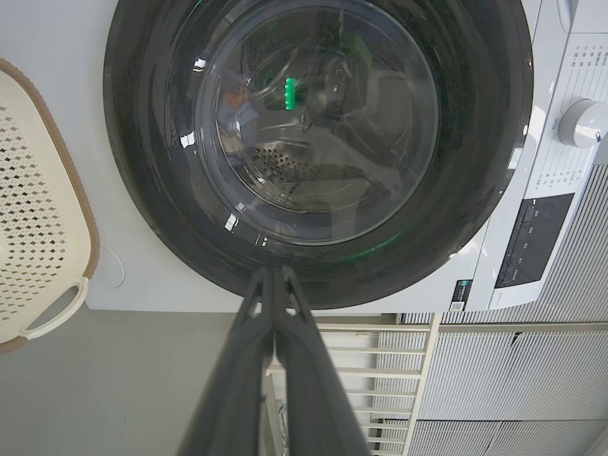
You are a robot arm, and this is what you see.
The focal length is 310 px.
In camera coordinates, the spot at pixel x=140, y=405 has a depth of 752 mm.
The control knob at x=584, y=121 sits 351 mm from the camera.
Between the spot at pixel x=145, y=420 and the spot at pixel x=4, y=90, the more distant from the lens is the spot at pixel x=145, y=420.
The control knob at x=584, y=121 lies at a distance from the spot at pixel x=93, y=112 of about 576 mm.
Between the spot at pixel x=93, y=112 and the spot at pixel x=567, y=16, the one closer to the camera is the spot at pixel x=567, y=16.
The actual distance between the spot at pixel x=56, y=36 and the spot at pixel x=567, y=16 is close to 545 mm.
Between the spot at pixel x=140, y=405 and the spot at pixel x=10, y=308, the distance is 550 mm.
